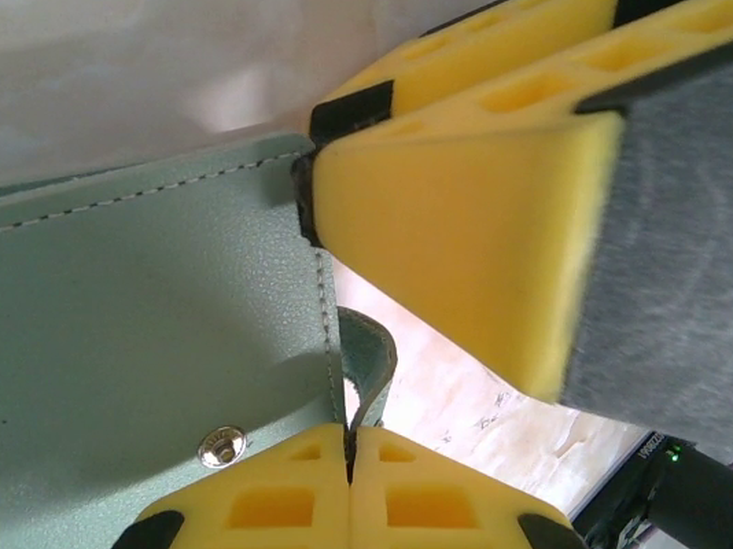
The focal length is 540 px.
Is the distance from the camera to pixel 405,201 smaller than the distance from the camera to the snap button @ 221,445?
Yep.
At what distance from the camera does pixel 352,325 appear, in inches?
Around 4.7 in.
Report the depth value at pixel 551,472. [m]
Around 0.286 m.
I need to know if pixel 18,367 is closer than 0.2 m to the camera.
Yep.
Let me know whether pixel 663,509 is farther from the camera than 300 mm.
Yep.
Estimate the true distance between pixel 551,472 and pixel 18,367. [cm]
Around 27.1 cm.
